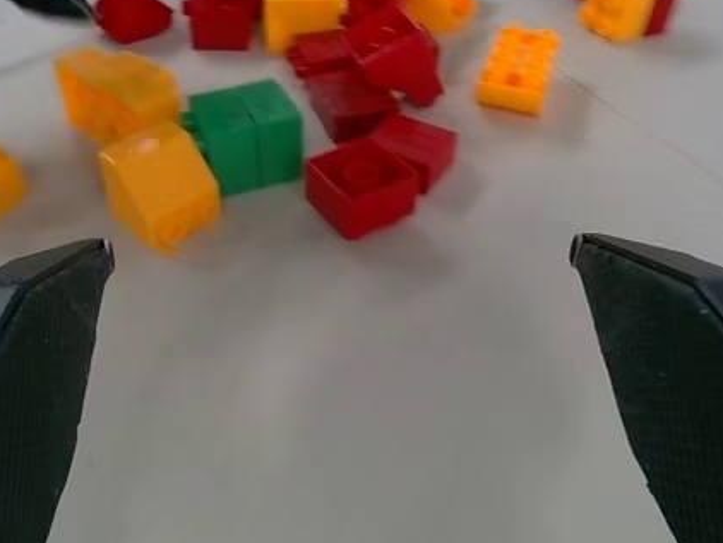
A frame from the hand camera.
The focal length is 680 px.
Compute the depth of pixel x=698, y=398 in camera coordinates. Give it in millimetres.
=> 76 mm
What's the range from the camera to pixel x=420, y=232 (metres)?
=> 0.263 m
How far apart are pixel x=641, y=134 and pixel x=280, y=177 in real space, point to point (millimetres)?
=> 173 mm
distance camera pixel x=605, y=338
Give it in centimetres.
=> 9.9 cm
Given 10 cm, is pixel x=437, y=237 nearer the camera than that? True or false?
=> False
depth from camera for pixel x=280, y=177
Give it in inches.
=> 10.6 in
